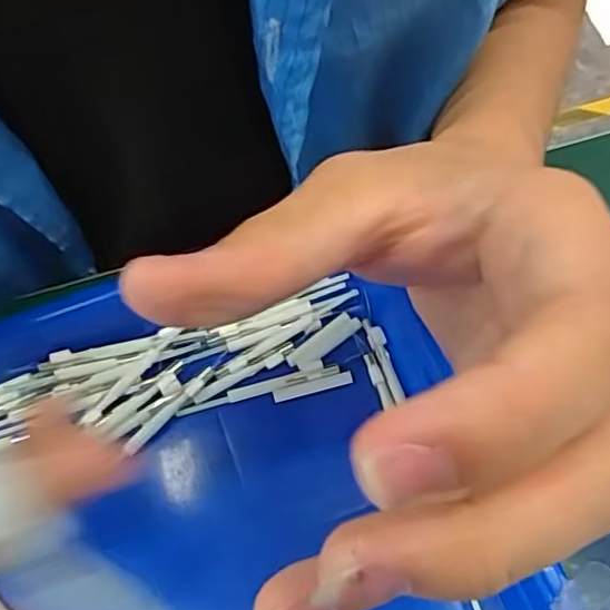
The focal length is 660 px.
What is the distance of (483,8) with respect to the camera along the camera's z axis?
9.47 inches

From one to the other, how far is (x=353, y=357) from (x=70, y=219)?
0.134 metres

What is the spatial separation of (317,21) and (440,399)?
5.96 inches

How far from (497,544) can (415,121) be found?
0.220 meters

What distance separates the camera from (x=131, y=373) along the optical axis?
27.8 cm

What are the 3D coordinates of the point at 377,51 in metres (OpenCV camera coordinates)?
(0.027, -0.089, 0.246)

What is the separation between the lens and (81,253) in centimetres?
31.2

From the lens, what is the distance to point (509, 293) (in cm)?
12.8

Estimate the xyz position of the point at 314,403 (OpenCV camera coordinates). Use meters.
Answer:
(0.004, 0.042, 0.275)

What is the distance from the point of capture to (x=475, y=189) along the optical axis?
14.6cm

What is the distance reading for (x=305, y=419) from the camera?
0.898 feet

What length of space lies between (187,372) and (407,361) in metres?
0.092

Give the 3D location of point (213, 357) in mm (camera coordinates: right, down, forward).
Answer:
(-38, 23, 280)

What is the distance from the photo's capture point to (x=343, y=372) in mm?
277

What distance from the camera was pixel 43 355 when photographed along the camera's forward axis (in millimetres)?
281

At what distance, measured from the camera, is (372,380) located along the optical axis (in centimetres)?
27.5
